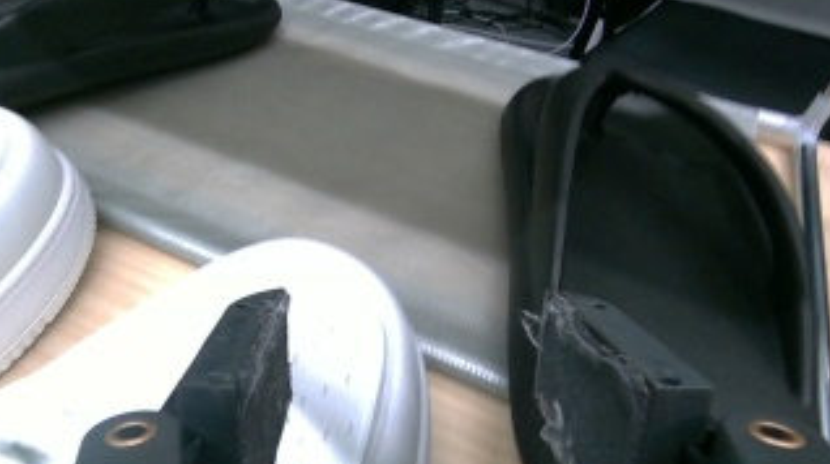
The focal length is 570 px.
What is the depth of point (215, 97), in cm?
32.0
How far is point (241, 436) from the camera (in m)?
0.072
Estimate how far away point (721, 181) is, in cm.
26.4
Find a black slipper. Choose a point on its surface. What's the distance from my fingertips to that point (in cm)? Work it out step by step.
Where the fingertips would meet: at (409, 327), depth ≈ 11.2 cm
Black slipper: at (656, 228), depth ≈ 23.5 cm
Ahead = object depth - fingertip depth = 23.5 - 11.2 = 12.3 cm
Right of the fingertips ≈ 11.2 cm
Down from the fingertips ≈ -3.4 cm
Total distance = sqrt(ahead^2 + right^2 + down^2) = sqrt(12.3^2 + 11.2^2 + (-3.4)^2) = 17.0 cm
